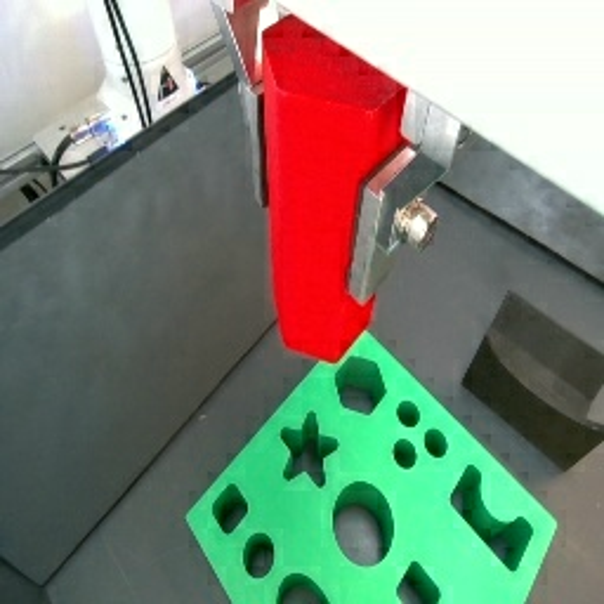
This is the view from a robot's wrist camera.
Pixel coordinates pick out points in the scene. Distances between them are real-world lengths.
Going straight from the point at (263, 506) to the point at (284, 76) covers 287 millimeters.
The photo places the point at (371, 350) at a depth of 399 millimeters.
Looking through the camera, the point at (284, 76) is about 107 millimeters away.
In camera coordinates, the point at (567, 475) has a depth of 380 millimeters.
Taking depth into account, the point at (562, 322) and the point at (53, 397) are 586 millimeters apart.
